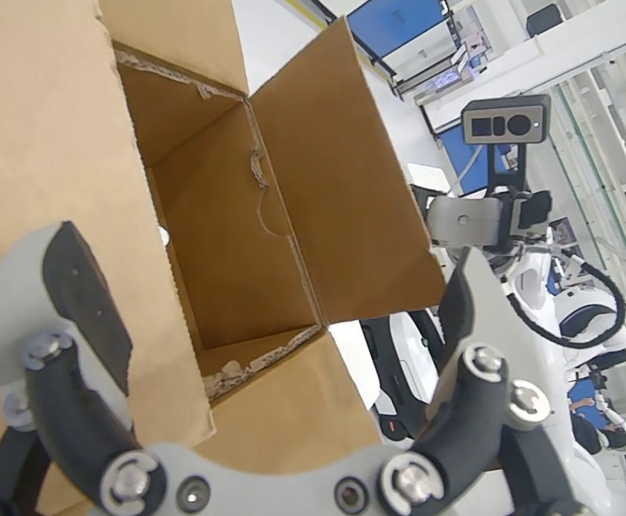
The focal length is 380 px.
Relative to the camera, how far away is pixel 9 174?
141 millimetres

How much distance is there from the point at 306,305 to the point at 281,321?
0.106ft

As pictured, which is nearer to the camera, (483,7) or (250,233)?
(250,233)

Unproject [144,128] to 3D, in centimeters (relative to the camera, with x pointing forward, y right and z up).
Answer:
(33.0, -15.8, 12.2)

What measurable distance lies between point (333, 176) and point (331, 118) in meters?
0.048

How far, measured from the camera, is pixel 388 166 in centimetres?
28.7

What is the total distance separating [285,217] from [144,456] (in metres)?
0.281

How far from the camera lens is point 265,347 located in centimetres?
30.5

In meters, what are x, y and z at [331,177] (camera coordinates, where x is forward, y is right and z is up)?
(0.312, 0.015, 0.067)

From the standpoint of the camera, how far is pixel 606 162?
665.9 centimetres

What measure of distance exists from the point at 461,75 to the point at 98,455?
318.46 inches

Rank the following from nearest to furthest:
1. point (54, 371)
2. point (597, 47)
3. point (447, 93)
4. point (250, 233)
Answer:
point (54, 371) → point (250, 233) → point (597, 47) → point (447, 93)

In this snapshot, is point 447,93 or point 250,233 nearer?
point 250,233

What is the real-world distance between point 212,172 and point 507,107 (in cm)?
26.9

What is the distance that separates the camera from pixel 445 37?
18.088 feet

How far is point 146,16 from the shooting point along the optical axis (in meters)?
0.246

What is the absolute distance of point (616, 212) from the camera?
6845mm

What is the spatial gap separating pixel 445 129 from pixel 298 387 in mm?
8206

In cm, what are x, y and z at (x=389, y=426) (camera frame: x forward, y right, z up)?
(201.8, 39.0, -86.4)

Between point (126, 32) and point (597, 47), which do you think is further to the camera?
point (597, 47)

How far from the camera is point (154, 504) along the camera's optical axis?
55 mm

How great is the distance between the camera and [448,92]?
7.322 metres

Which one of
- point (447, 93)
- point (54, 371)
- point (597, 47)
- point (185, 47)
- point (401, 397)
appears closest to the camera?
point (54, 371)
